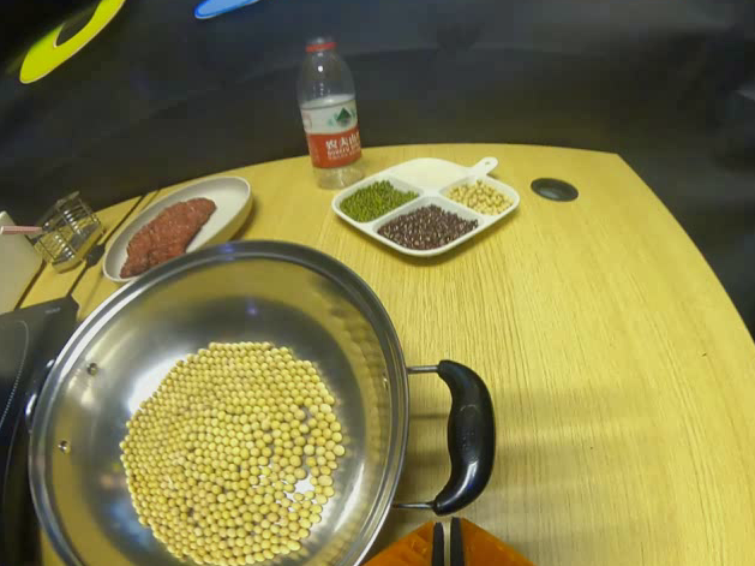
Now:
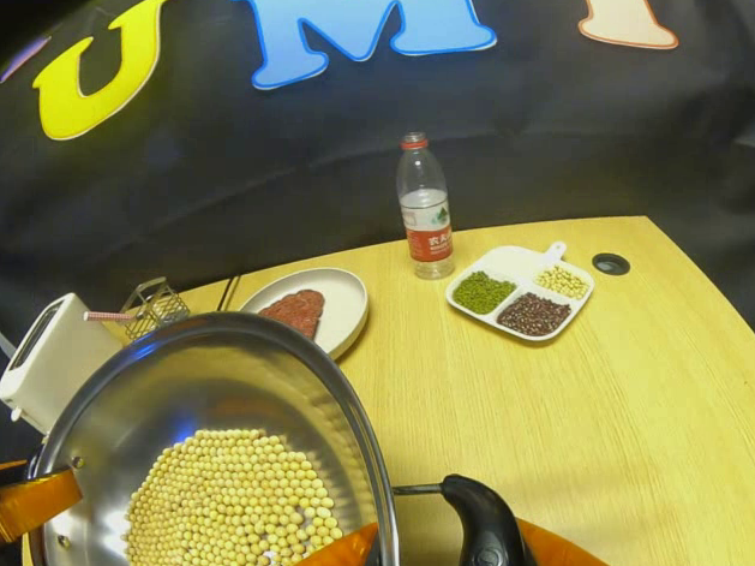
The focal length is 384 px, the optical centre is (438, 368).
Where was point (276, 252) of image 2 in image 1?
[193, 167]
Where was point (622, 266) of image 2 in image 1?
[569, 194]
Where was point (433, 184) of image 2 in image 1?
[340, 87]
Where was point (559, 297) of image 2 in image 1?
[469, 212]
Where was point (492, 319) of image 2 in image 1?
[373, 228]
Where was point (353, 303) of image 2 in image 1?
[234, 208]
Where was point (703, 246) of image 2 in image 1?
[685, 199]
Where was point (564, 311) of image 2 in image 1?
[468, 227]
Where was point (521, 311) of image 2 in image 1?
[413, 223]
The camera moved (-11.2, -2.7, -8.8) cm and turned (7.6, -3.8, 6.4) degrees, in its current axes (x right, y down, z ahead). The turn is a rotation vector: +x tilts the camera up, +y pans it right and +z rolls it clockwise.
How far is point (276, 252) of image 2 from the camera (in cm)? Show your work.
In image 1: (193, 167)
Lens distortion: too large to triangulate
Depth ≈ 60.5 cm
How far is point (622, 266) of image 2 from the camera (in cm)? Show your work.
In image 1: (569, 194)
Lens distortion: too large to triangulate
Depth ≈ 48.6 cm
